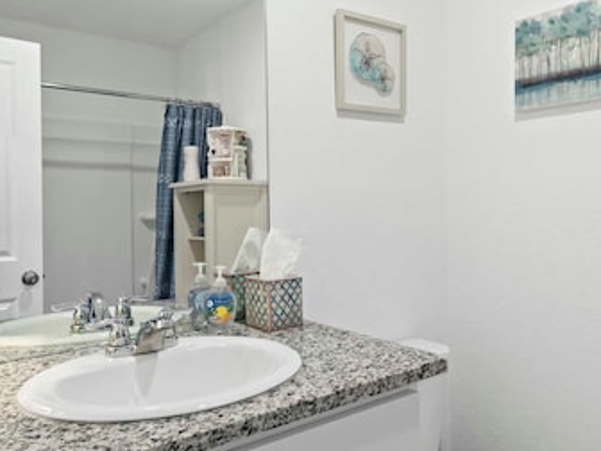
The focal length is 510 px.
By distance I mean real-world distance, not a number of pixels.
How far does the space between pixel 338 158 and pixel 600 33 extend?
84 cm

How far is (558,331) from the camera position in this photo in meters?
1.62

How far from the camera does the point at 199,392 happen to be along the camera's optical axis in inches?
43.4

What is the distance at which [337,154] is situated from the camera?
5.37 ft

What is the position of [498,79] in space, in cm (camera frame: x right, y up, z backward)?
(68, 50, -175)

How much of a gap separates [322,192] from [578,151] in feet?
2.58

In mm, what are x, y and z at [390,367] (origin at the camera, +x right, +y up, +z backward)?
(176, -276, -1004)

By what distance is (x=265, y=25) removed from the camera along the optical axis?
1475mm

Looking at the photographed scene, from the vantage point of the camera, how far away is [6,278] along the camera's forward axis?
111 centimetres

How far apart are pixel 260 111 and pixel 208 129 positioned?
0.16 metres

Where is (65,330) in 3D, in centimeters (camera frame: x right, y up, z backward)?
(-54, -24, -118)

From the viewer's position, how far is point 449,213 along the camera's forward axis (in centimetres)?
193

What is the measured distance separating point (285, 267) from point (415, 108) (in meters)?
0.86

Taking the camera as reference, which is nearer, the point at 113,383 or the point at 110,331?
the point at 113,383

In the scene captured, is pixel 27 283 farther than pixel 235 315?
No

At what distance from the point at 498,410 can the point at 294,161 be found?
44.1 inches

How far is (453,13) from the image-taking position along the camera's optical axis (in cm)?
188

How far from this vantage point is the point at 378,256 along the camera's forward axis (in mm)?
1747

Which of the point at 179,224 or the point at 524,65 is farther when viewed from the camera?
the point at 524,65

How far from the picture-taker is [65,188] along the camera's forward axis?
117cm

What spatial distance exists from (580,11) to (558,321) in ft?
3.10

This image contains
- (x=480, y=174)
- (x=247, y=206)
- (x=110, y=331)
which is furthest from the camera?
(x=480, y=174)

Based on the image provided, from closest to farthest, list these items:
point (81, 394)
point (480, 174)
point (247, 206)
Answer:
1. point (81, 394)
2. point (247, 206)
3. point (480, 174)
